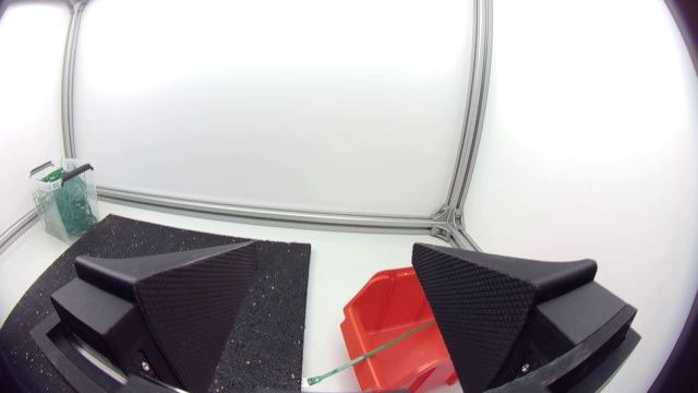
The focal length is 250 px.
From this vantage point, how far off is the mat at (164, 236) in cm? Digits only. Answer "n/a" if you can't see it.

45.8

Find any box. Give the pixel, then the depth in cm. Answer "n/a" if you can't see it.

(381, 317), 31.9 cm

How far away from the viewer does the spot at (481, 194) sit in cm? Digits only.

52.4

Estimate how far from the lens the spot at (459, 124) is. Measure in cm. Digits only.

57.2

